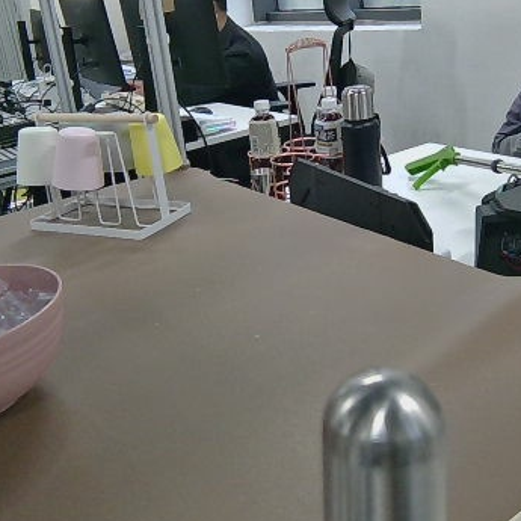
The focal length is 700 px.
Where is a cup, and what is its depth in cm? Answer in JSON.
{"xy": [77, 169], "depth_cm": 104.9}
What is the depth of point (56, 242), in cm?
106.4
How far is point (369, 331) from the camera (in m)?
0.716
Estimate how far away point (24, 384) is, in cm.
62.1
